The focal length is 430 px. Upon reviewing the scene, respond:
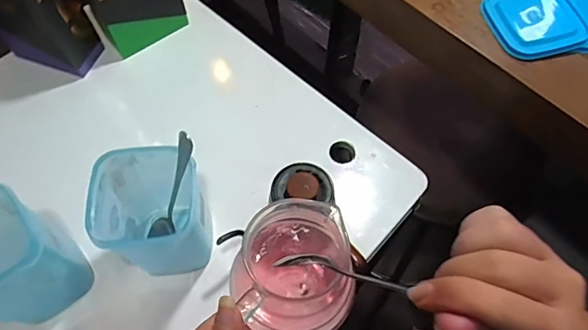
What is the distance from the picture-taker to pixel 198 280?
0.523m

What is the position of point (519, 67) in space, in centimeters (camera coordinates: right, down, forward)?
(23.8, -10.3, 45.0)

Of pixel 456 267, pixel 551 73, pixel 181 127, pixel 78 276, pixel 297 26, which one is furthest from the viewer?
pixel 297 26

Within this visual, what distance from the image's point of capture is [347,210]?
0.584 m

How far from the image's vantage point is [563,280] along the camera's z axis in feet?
0.702

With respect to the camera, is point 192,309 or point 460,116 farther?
point 460,116

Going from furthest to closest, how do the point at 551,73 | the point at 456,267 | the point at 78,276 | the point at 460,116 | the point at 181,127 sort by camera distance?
the point at 460,116 → the point at 181,127 → the point at 78,276 → the point at 551,73 → the point at 456,267

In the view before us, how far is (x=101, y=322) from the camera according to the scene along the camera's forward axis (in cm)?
51.6

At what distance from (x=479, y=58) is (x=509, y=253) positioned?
0.322 m

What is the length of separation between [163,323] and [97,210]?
0.179 m

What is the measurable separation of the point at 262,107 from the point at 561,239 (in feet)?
1.656

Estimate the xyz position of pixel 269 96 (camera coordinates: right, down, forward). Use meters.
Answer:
(-0.036, -0.100, 0.635)

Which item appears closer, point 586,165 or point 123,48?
point 586,165

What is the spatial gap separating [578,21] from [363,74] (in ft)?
4.000

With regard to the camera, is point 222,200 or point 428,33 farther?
point 222,200

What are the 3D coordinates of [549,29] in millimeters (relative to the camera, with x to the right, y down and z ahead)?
(280, -149, 466)

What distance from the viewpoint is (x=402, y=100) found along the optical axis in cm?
79.9

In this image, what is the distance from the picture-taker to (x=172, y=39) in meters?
0.657

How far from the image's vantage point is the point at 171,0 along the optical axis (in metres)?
0.646

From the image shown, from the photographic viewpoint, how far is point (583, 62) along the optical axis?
45.0cm

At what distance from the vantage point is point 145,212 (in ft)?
1.760

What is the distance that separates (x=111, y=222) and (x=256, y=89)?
282mm

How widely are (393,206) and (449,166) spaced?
0.290 meters
